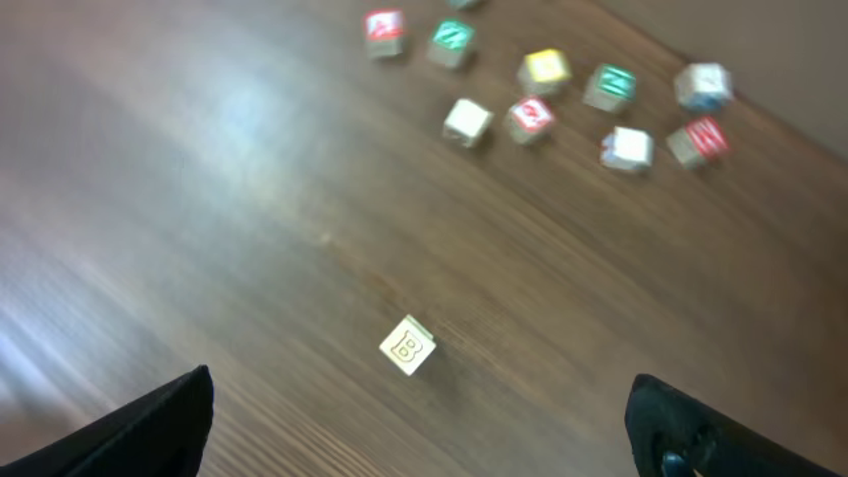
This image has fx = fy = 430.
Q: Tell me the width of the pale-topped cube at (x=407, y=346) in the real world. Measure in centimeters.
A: Around 3.6 centimeters, I'd say.
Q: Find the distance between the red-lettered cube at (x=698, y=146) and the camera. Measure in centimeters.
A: 41.0 centimeters.
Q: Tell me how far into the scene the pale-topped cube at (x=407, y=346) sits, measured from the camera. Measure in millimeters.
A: Approximately 383 millimeters.
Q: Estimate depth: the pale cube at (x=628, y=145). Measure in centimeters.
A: 40.6 centimeters, roughly.
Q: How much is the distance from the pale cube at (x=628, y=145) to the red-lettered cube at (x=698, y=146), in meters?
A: Around 0.071 meters, point to point.
